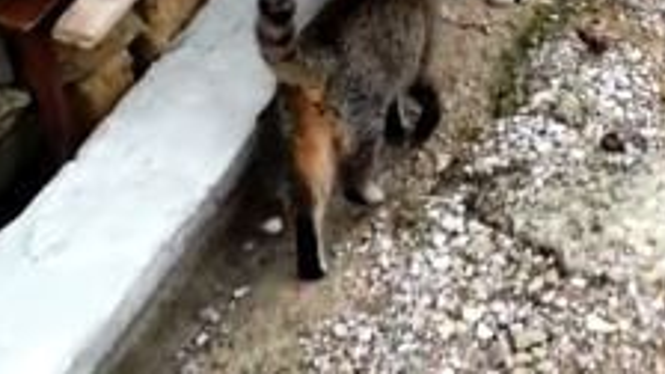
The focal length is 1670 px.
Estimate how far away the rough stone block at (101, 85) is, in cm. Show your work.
Opposite edges: (72, 108), (134, 67)
True span ≈ 12.1 cm
Span in the image = √((134 − 72)² + (108 − 67)²) = 74 px
Distance = focal length × true span ÷ span in the image = 1670 × 12.1 ÷ 74 = 273.1 cm
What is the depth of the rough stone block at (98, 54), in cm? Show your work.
Opposite edges: (58, 65), (140, 32)
True span ≈ 14.2 cm
Span in the image = √((140 − 58)² + (65 − 32)²) = 88 px
Distance = focal length × true span ÷ span in the image = 1670 × 14.2 ÷ 88 = 269.5 cm
